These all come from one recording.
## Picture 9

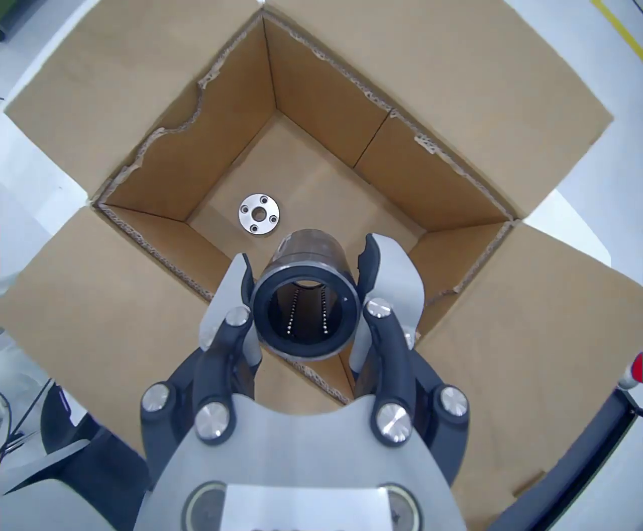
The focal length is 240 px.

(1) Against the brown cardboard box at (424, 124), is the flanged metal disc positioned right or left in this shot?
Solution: left
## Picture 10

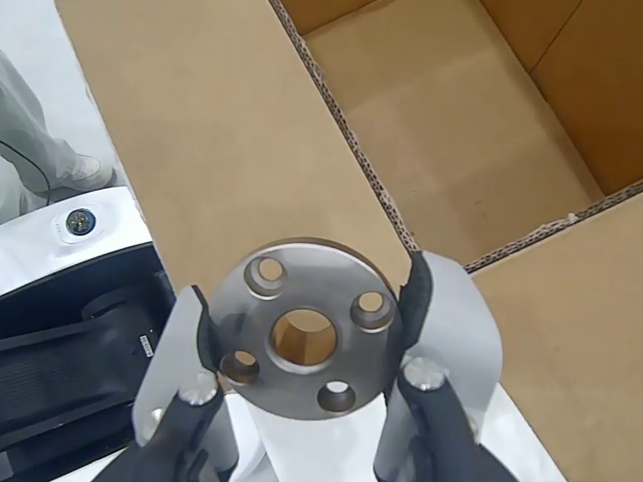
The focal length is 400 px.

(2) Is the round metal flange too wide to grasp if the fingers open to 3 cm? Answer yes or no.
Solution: yes
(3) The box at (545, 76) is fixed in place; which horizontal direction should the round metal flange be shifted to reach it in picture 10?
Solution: right
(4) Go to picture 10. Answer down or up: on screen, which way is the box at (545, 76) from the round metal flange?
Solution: up
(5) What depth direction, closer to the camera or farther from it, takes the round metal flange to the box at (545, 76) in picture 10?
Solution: farther
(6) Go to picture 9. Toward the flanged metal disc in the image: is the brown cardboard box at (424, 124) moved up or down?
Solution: down
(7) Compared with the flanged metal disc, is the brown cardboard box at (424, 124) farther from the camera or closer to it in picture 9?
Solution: closer
